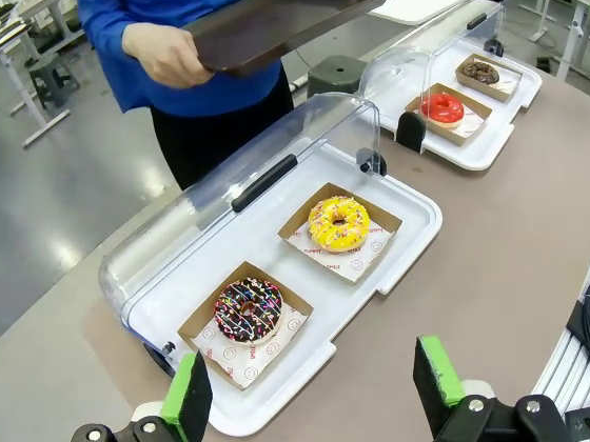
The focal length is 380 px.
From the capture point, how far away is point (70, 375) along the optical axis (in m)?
0.530

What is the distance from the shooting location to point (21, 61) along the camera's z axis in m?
3.752

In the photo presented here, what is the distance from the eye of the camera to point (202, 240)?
0.397 m

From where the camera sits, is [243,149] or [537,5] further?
[537,5]

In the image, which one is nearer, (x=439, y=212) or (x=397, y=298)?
(x=397, y=298)

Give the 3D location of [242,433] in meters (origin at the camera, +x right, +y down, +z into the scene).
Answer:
(-0.064, 0.258, 0.412)

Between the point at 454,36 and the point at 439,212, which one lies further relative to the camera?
the point at 454,36

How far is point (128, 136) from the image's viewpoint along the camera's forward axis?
235.3cm

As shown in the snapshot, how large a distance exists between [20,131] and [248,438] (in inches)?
136.48

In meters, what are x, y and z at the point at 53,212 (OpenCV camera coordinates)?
(-1.481, -0.069, 2.015)

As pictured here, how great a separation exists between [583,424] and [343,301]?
500 mm

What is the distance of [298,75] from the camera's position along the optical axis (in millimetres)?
2468

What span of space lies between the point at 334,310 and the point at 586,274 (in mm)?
429

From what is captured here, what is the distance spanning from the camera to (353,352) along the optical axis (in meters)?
0.482

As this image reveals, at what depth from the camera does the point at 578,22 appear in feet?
4.622

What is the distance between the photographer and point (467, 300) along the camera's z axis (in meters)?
0.503

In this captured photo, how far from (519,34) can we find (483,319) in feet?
10.967
